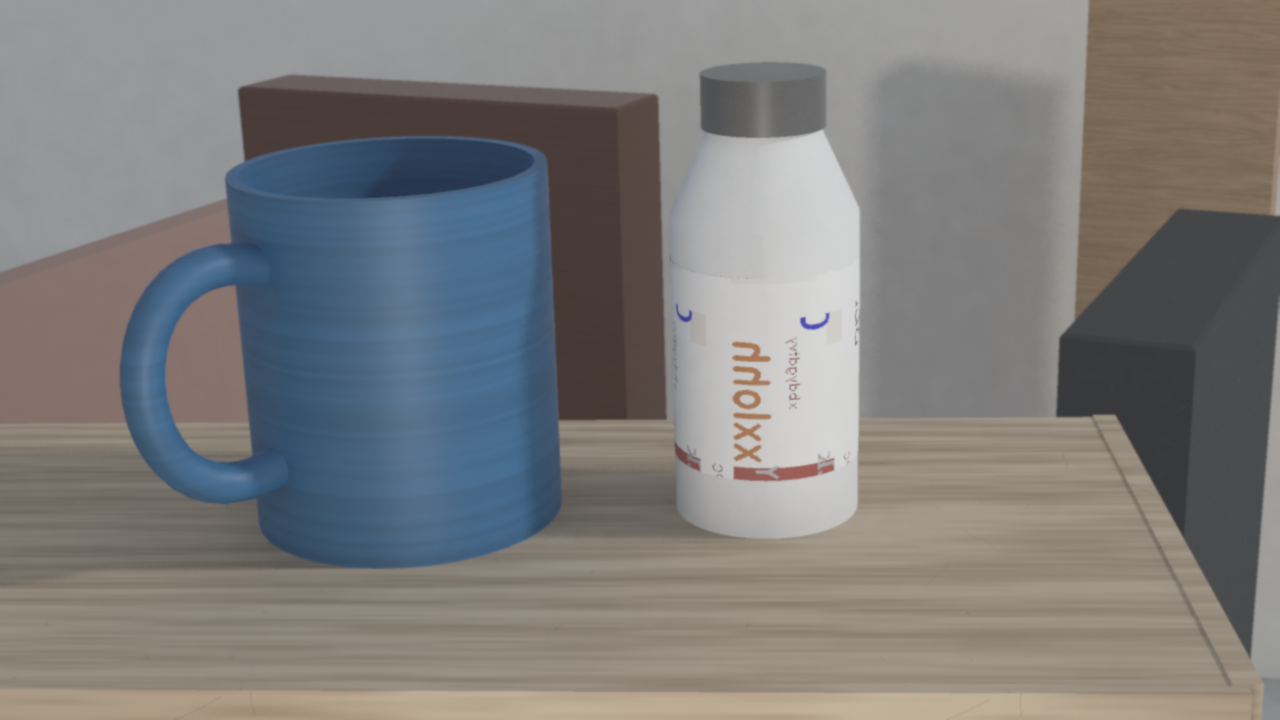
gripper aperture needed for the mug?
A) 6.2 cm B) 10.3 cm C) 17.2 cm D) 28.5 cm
B
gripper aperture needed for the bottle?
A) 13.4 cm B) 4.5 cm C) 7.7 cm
B
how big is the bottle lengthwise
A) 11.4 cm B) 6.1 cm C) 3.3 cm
A
